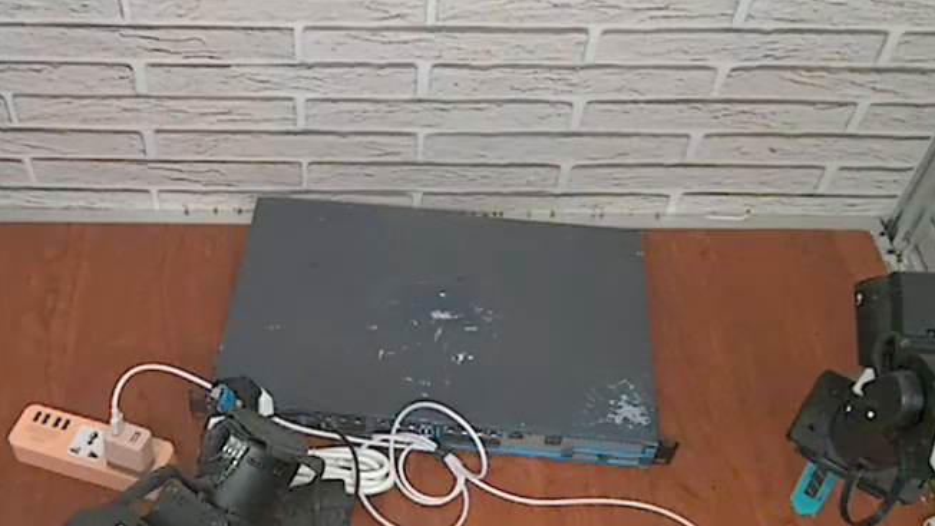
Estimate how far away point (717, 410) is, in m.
1.07
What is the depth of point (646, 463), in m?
1.02
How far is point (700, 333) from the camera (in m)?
1.14
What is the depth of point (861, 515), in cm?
99.3
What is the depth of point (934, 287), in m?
0.71
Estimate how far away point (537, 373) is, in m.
1.04
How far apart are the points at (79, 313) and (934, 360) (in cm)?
83.4
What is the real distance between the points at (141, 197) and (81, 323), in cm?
19.6
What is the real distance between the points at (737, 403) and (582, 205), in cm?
32.0
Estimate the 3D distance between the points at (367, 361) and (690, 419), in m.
0.34
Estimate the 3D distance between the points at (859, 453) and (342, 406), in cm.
45.6
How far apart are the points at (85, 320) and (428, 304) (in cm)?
37.6
